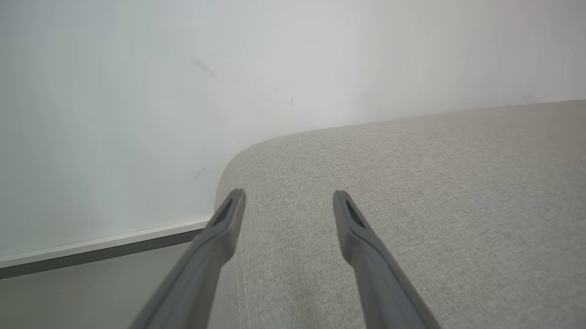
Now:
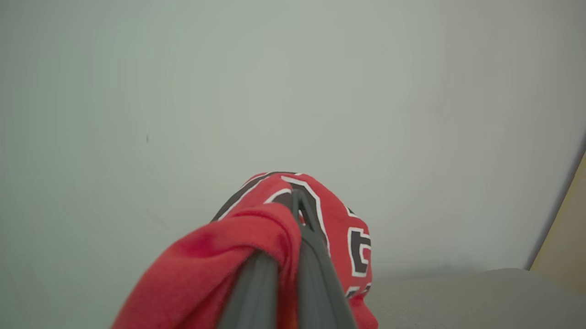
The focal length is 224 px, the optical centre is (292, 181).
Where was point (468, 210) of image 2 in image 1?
[522, 20]
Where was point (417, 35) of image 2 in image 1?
out of view
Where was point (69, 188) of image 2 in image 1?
[72, 27]
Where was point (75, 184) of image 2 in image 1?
[76, 21]
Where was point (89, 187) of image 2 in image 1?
[94, 22]
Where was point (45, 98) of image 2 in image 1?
out of view
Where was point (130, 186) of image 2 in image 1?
[138, 13]
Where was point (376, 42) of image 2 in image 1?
out of view
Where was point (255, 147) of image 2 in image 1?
out of view
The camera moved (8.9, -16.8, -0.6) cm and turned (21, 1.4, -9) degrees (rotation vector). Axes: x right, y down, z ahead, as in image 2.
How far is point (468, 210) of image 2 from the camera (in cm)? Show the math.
In image 1: (522, 20)
Lens distortion: too large to triangulate
Depth by eye ≈ 59.1 cm
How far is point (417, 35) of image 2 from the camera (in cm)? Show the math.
In image 1: out of view, so can't triangulate
Depth by eye ≈ 43.7 cm
